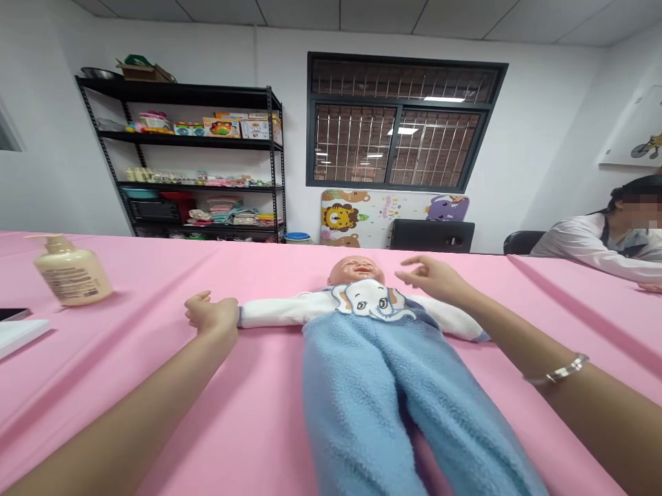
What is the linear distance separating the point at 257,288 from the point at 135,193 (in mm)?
2702

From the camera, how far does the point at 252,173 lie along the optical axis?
2.22 metres

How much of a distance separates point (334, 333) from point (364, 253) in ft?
1.65

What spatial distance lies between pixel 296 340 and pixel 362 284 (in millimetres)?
162

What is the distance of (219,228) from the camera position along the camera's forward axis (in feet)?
7.91

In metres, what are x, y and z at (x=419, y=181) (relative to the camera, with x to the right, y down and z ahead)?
(1.078, -1.072, 2.621)

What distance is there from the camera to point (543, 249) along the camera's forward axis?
1.08m

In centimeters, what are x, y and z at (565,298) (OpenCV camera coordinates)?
(55.7, 15.9, 50.8)

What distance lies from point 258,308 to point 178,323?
0.15 m

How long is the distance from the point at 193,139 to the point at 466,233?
3.07 meters

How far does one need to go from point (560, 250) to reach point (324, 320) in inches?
49.00

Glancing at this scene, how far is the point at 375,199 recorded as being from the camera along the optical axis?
2.33 m

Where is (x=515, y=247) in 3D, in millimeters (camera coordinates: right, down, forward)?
(1078, -1, 1255)

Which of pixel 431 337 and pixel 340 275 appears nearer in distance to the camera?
pixel 431 337

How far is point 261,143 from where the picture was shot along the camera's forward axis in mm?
1793

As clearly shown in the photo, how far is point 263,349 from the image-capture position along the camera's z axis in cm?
33.3

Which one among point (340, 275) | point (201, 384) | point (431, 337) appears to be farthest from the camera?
point (340, 275)

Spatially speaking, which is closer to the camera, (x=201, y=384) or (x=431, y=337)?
(x=201, y=384)

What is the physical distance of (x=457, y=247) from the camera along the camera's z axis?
2507mm

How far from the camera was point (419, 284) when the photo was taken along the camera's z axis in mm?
292

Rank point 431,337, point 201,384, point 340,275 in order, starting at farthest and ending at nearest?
point 340,275 > point 431,337 > point 201,384

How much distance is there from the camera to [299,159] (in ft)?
6.98
